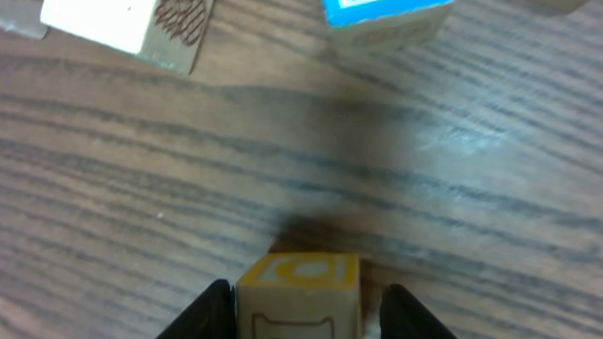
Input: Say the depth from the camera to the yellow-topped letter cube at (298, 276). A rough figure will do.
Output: The depth is 9 cm.
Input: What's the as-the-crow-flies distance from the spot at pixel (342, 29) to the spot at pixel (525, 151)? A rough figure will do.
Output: Best guess: 7 cm.
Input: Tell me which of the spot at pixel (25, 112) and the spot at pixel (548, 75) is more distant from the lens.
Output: The spot at pixel (25, 112) sits farther back.
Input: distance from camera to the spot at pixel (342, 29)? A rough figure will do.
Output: I'd estimate 9 cm.
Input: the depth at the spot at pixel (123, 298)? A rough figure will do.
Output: Somewhere near 13 cm.
